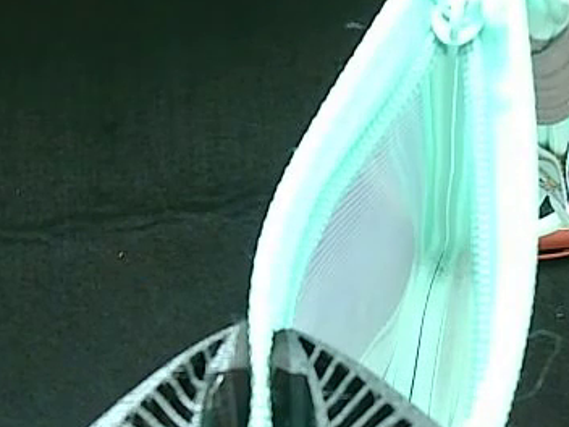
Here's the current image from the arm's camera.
Q: Quick one: depth of pixel (379, 351)?
A: around 19 cm
Q: What is the Euclidean distance between pixel (487, 185) and pixel (379, 351)?
A: around 6 cm
Q: Could you tell me how far apart pixel (207, 416) and pixel (314, 275) really are?
A: around 5 cm
Q: From this vantage point, how far off is pixel (207, 416)?
A: around 12 cm
